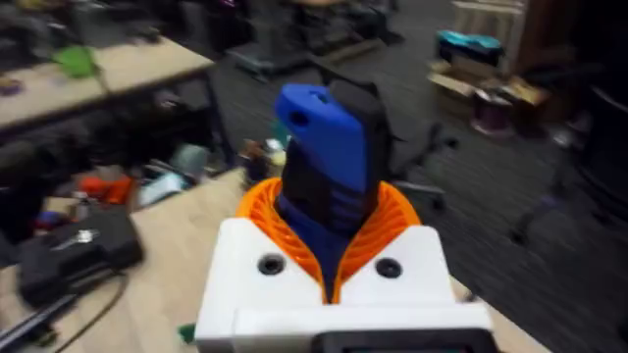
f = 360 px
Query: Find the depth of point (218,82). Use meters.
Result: The distance between the lens and point (218,82) is 4.287 meters.
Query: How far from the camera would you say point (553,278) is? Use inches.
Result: The depth of point (553,278) is 69.3 inches.
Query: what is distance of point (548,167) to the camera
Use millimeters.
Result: From where the picture was taken, point (548,167) is about 2567 millimeters away.
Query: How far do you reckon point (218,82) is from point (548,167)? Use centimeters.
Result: Between point (218,82) and point (548,167), the distance is 347.5 centimeters.
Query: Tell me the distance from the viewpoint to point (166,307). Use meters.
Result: From where the picture was taken, point (166,307) is about 0.715 meters away.
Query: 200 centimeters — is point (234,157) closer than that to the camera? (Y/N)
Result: N
